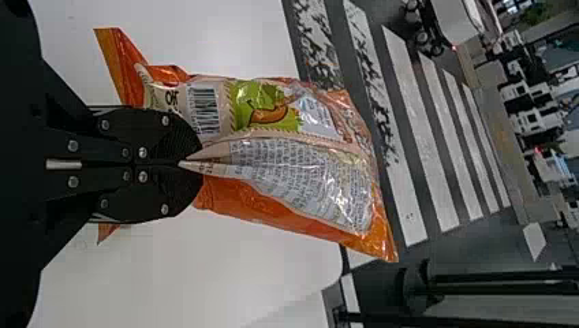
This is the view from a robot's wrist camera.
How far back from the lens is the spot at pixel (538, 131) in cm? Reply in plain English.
Somewhere near 729 cm.
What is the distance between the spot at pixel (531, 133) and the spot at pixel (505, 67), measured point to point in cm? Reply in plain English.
Close to 173 cm.
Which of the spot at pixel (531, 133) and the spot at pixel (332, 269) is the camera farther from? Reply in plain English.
The spot at pixel (531, 133).
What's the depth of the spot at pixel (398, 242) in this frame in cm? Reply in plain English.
Depth: 213 cm.
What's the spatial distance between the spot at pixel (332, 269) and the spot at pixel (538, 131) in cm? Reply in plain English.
It's about 912 cm.
